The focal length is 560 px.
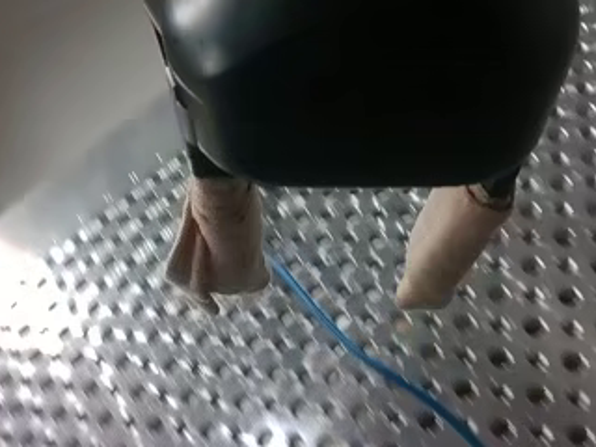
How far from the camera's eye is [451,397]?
0.763 ft

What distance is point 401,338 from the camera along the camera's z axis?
0.826 feet

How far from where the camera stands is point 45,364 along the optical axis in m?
0.306

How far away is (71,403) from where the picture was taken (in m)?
0.288

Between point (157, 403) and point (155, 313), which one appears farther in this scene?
point (155, 313)

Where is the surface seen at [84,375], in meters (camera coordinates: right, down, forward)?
(-0.111, 0.079, 0.295)

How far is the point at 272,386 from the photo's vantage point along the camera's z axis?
0.259 metres

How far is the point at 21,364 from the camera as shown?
1.018 ft

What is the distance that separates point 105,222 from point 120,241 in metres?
0.020

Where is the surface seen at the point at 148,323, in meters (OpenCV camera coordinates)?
(-0.079, 0.053, 0.298)

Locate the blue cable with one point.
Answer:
(352, 351)

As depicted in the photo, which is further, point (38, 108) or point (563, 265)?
point (38, 108)

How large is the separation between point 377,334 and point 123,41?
1.584m

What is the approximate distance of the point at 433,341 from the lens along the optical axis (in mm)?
247

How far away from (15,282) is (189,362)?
0.444 ft

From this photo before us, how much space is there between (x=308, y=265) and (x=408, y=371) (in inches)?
2.91

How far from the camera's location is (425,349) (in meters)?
0.246

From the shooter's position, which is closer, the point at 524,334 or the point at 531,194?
the point at 524,334
